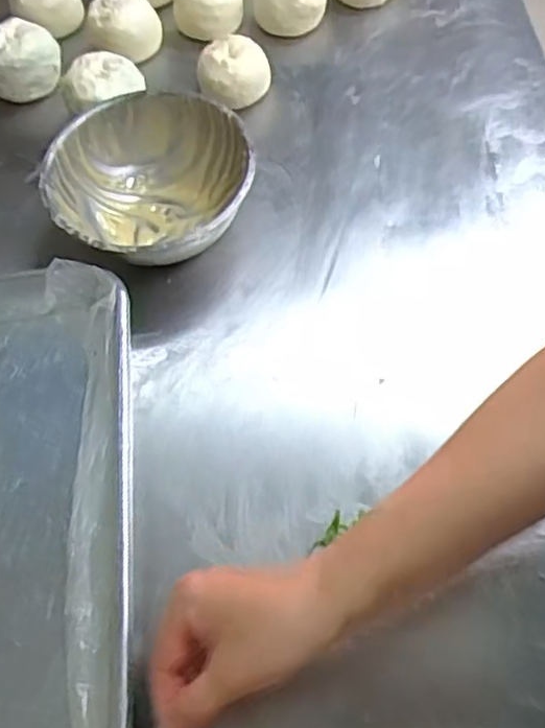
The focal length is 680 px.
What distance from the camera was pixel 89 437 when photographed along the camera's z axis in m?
0.496

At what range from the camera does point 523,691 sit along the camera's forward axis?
409 mm

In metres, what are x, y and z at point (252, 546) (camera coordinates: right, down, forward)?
(-0.014, 0.123, 0.458)

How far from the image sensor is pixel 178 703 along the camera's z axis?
34.6cm

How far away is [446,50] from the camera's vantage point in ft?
2.225

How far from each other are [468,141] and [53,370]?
0.416 metres

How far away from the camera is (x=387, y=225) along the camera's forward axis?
587 millimetres

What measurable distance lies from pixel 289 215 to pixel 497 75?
10.19 inches

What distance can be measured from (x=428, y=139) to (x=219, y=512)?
15.30 inches

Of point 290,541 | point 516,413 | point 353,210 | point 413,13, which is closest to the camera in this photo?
point 516,413

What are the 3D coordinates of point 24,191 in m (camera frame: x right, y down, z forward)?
(-0.235, -0.163, 0.647)

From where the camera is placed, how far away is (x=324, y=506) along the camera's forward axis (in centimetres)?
47.6

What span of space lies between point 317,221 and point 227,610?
361 millimetres

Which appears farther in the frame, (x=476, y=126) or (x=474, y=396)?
(x=476, y=126)

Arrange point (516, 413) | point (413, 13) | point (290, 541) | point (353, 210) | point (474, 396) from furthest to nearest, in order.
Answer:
point (413, 13) → point (353, 210) → point (474, 396) → point (290, 541) → point (516, 413)

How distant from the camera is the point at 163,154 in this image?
609 mm

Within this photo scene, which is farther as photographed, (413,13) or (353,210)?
(413,13)

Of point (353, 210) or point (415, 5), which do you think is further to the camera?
point (415, 5)

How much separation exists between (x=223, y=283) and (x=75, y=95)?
0.787ft

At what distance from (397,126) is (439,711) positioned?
0.492 m

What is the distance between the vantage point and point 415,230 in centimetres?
58.1

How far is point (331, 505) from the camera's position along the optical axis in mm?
475

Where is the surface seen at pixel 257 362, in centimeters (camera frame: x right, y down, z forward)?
(-1.2, -0.1, 53.9)
